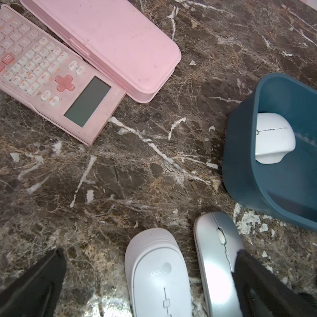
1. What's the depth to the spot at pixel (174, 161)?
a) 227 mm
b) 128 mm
a) 227 mm
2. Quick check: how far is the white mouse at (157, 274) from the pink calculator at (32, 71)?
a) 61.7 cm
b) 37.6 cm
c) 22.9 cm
c) 22.9 cm
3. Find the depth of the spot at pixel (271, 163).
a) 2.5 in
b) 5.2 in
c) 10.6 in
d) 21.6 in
c) 10.6 in
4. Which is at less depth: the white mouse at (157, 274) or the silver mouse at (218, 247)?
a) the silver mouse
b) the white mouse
b) the white mouse
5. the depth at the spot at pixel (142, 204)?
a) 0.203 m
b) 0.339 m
a) 0.203 m
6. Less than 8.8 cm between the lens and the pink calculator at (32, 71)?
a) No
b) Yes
a) No
